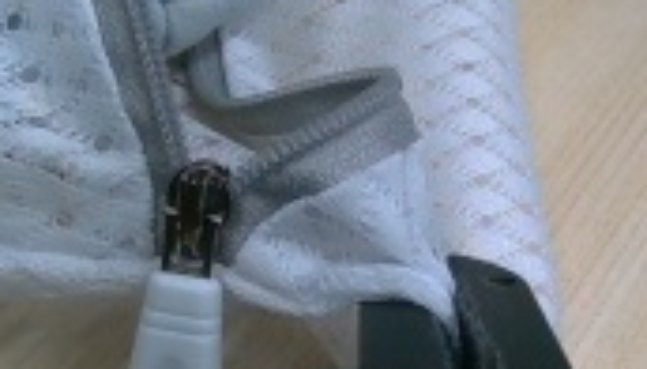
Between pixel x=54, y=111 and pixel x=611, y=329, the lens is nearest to pixel x=54, y=111.
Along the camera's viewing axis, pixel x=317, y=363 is 102 mm out.
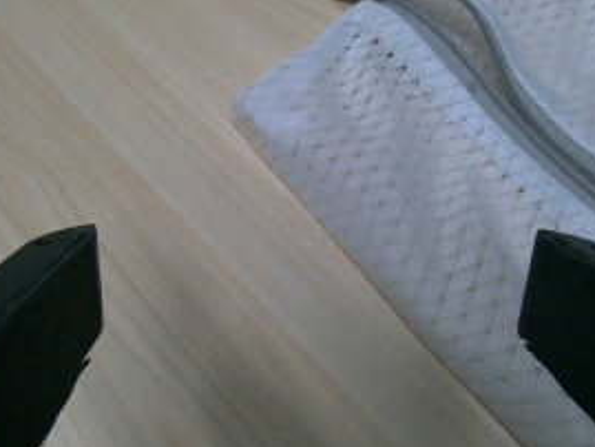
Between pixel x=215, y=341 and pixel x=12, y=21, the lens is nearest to pixel x=215, y=341.
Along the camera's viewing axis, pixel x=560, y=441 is 114 mm out.
